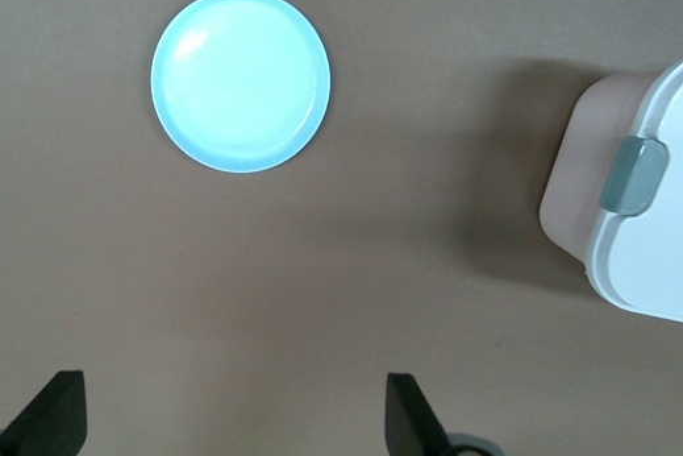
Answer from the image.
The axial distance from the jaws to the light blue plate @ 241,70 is 39 centimeters.
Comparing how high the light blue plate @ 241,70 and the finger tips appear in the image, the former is higher.
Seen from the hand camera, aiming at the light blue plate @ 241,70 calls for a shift up.
